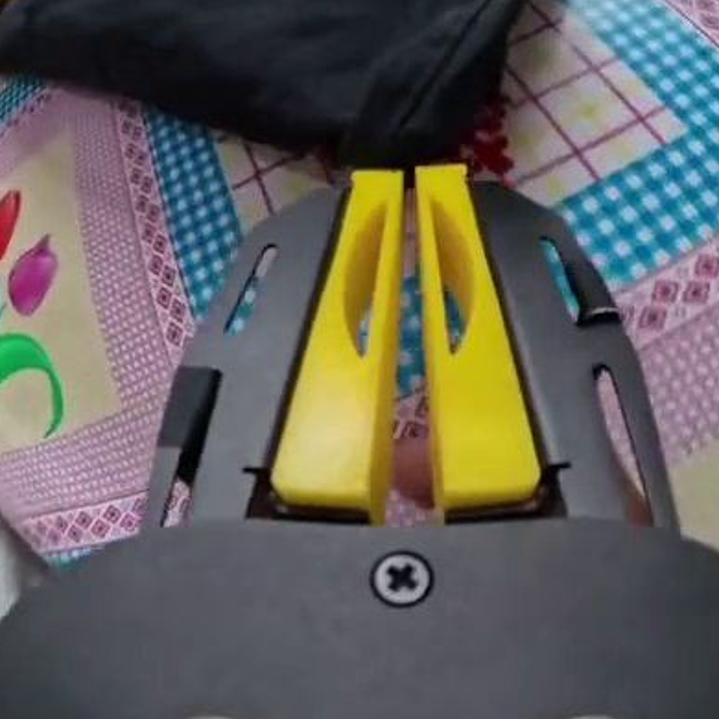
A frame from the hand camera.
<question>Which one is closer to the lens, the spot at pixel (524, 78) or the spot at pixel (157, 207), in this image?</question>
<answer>Comparing the spot at pixel (524, 78) and the spot at pixel (157, 207), the smaller distance from the camera belongs to the spot at pixel (524, 78).</answer>
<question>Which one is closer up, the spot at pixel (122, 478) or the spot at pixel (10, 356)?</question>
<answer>Depth-wise, of the spot at pixel (122, 478) and the spot at pixel (10, 356), the nearer is the spot at pixel (122, 478).</answer>
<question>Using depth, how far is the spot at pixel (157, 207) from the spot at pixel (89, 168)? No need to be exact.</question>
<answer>Between the spot at pixel (157, 207) and the spot at pixel (89, 168), the distance is 81 mm.</answer>
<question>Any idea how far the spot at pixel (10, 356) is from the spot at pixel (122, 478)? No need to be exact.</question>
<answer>The estimated distance from the spot at pixel (122, 478) to the spot at pixel (10, 356) is 136 mm.</answer>
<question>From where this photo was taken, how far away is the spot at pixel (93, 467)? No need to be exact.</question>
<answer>The camera is separated from the spot at pixel (93, 467) by 284 mm.</answer>
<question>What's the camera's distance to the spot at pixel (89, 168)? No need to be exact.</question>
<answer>The spot at pixel (89, 168) lies at roughly 316 mm from the camera.</answer>
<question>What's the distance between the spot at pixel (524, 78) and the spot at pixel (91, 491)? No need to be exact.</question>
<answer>The estimated distance from the spot at pixel (91, 491) to the spot at pixel (524, 78) is 323 mm.</answer>
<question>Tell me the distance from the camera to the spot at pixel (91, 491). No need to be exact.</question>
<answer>The camera sees the spot at pixel (91, 491) at a depth of 283 mm.</answer>
